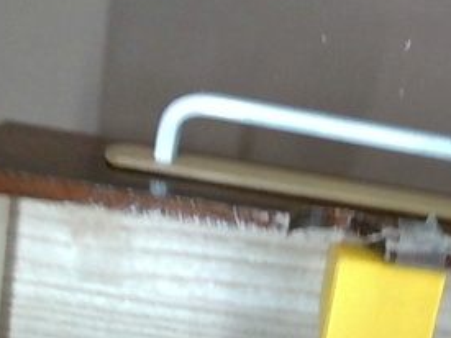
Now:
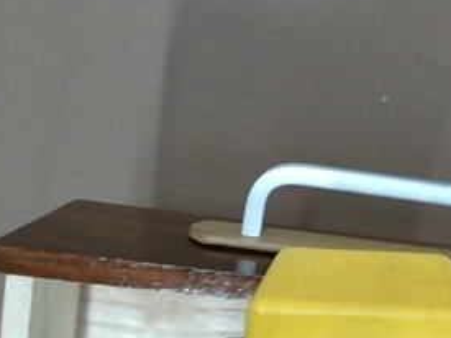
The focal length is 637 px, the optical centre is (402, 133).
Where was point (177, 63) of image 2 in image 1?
out of view
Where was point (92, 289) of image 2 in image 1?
[22, 205]
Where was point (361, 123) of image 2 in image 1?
[301, 61]
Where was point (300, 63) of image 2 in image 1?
out of view
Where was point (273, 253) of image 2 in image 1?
[181, 177]
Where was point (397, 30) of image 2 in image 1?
out of view
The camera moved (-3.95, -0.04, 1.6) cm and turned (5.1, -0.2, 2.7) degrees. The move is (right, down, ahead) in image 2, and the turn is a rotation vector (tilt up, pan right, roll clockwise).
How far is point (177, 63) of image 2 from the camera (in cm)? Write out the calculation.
Same point in image 1: out of view, so can't triangulate
Depth by eye ≈ 37.3 cm
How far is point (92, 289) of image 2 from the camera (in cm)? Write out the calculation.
Same point in image 1: (22, 205)
Lens distortion: small
Corrected for the turn = (22, 205) rotated by (-5.1, 0.2, -2.7) degrees = (24, 281)
Shift in x = 24 - 92 = -68 px
Pixels from centre = 24 - 402 = -378 px
Depth = (focal length * move right - pixels from centre * move ahead) / shift = (637 * (-3.95) - (-378) * 1.6) / (-68) = (-2516.15 - (-604.8)) / (-68) = -1911.35 / (-68) = 28.1 cm
